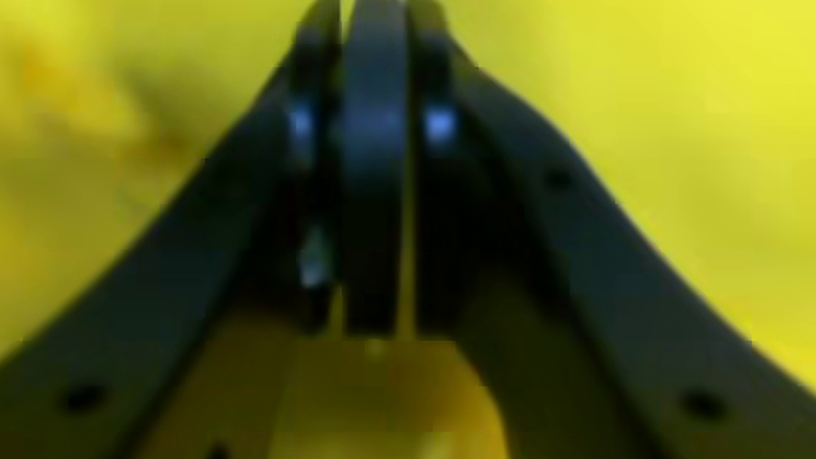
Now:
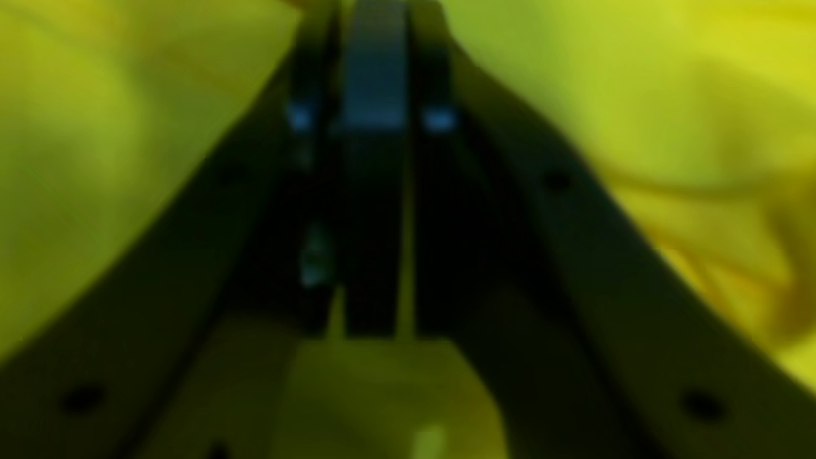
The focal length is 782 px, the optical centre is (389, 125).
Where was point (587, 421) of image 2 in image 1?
on the gripper
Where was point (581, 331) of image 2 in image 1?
on the gripper
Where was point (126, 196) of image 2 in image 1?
hidden
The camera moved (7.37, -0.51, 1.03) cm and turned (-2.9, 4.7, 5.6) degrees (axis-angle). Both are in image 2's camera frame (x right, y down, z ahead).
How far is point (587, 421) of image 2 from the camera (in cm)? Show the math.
Match in image 1: it moves with the camera, so can't triangulate
Depth by eye: about 6.6 cm
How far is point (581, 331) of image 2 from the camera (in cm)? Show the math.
Match in image 1: it moves with the camera, so can't triangulate
Depth by eye: about 6.5 cm
